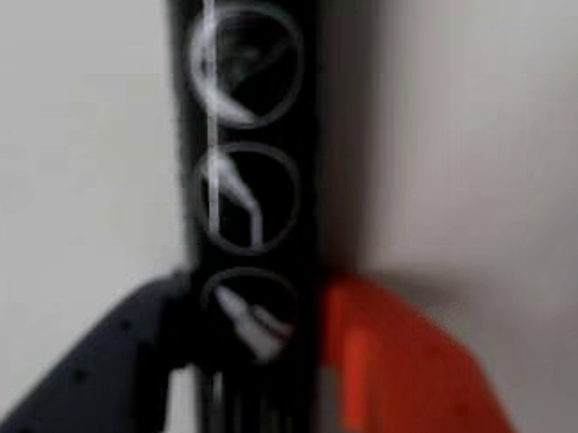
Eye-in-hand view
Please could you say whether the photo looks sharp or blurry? Blurry
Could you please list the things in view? A black item with white pictures in circles is in view, along with a dark gripper finger and an orange-red one, against a pale surface.
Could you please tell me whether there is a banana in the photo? No, there is no banana in the photo.
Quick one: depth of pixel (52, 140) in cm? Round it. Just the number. 15
